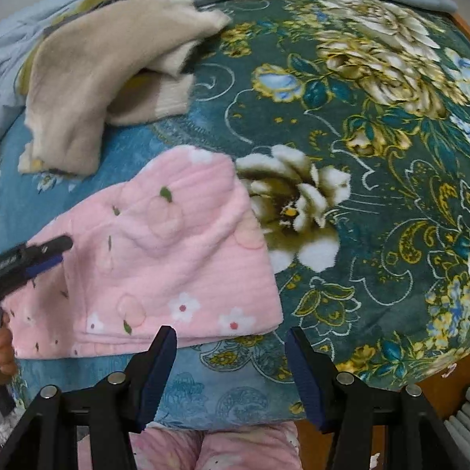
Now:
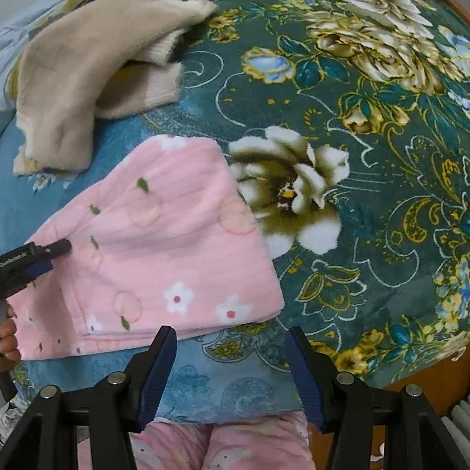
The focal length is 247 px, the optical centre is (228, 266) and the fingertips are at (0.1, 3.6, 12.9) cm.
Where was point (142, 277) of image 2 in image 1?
[148, 283]
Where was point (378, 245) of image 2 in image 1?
[374, 265]
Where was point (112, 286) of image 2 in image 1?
[117, 289]
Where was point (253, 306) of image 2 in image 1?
[256, 318]
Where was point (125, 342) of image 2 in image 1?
[124, 346]
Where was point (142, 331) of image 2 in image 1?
[143, 336]
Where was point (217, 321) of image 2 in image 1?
[220, 331]
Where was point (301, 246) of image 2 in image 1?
[300, 263]
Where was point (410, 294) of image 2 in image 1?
[403, 312]
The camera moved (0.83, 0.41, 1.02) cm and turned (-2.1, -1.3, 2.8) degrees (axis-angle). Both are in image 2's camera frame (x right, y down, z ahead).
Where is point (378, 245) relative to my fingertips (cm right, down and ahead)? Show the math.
In image 1: (374, 265)
Lens distortion: too large to triangulate
Depth by eye ≈ 24.2 cm
Right of the camera ≈ 17.2 cm
Down from the camera ≈ -2.4 cm
Offset = (right, down, depth) − fingertips = (17.2, -2.4, 24.2) − (0.1, 3.6, 12.9) = (17.1, -6.0, 11.3) cm
Is that point where the fingertips would close? no
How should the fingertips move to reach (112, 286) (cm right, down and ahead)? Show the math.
In image 1: (117, 289)
Lens distortion: too large to triangulate
Depth by eye ≈ 28.2 cm
Right of the camera ≈ -14.4 cm
Down from the camera ≈ 2.4 cm
Offset = (right, down, depth) − fingertips = (-14.4, 2.4, 28.2) − (0.1, 3.6, 12.9) = (-14.5, -1.2, 15.3) cm
Is that point where the fingertips would close? no
